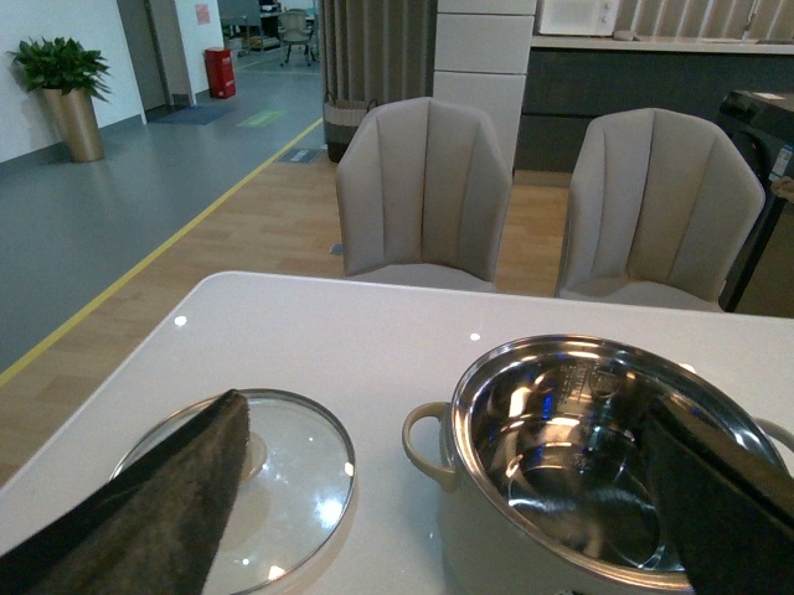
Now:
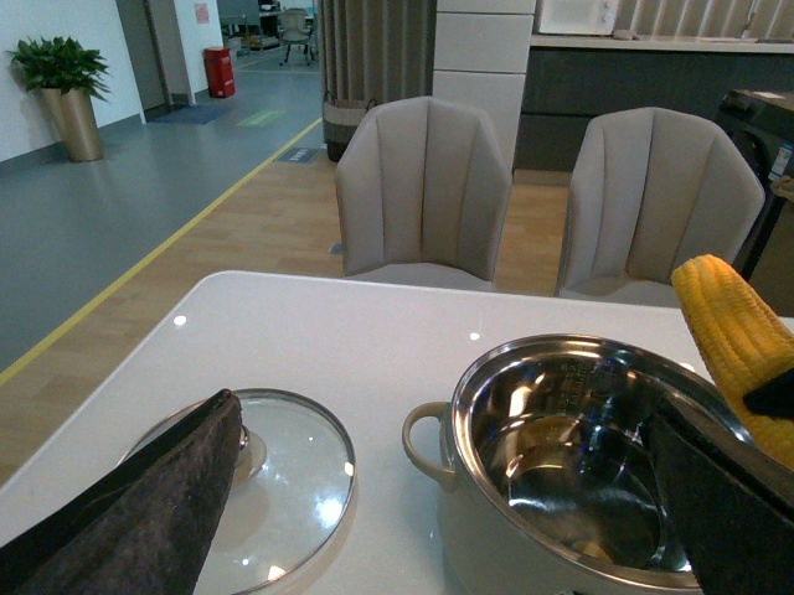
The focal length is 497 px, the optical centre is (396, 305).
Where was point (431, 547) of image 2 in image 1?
[431, 547]
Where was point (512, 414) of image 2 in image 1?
[512, 415]
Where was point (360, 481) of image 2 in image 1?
[360, 481]
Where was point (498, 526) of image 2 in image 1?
[497, 525]
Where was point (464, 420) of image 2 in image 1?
[464, 421]
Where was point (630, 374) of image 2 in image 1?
[630, 375]
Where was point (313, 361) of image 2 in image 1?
[313, 361]
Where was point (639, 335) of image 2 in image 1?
[639, 335]
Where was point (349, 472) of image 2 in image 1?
[349, 473]
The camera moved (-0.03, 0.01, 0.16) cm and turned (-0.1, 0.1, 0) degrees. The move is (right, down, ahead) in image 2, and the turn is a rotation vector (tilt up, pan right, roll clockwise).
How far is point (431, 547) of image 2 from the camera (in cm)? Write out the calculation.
Match in image 1: (431, 547)
Lens distortion: small
Without the rotation = (431, 547) rotated by (0.1, -0.1, 0) degrees = (430, 546)
Shift in x = 430 - 431 = -1 px, too small to triangulate
Depth: about 44.1 cm
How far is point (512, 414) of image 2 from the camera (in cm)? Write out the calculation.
Match in image 1: (512, 415)
Lens distortion: small
Without the rotation = (512, 415) rotated by (0.1, -0.1, 0) degrees = (511, 414)
Shift in x = 511 - 512 = -1 px, too small to triangulate
Depth: about 45.8 cm
